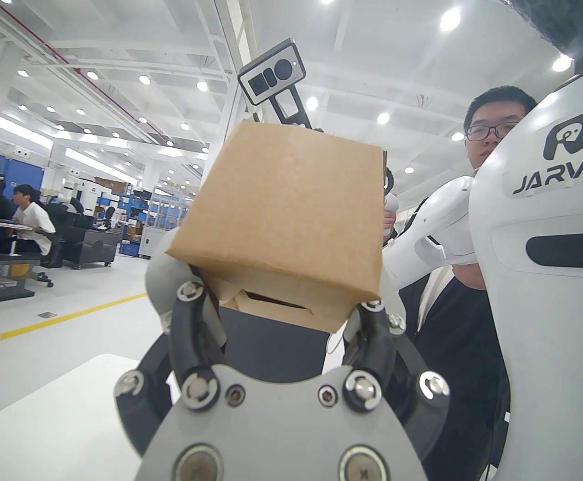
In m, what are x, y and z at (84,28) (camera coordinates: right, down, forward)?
(-2.876, -3.086, 2.672)

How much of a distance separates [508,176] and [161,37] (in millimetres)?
4314

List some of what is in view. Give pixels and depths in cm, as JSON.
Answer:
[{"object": "carton", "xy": [282, 218], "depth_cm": 9.3}]

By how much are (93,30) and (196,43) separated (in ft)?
5.015

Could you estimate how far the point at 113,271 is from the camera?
156.22 inches

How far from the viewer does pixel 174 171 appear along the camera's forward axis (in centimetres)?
619.2

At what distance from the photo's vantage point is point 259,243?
3.43 inches

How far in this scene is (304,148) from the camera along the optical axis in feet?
0.368

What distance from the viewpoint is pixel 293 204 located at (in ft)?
0.316

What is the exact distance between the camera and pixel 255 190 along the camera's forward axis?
3.91 inches

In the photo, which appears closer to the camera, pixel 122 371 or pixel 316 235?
pixel 316 235

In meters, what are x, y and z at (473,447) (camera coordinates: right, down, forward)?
(0.463, 0.502, 0.467)

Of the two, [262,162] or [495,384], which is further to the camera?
[495,384]

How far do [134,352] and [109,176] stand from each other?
6.089 meters

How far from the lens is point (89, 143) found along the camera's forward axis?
5.518 meters

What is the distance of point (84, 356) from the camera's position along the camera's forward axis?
1.498 m

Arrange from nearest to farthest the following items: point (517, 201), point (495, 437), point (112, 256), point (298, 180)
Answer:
point (298, 180) → point (517, 201) → point (495, 437) → point (112, 256)

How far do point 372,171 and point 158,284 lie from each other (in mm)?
111
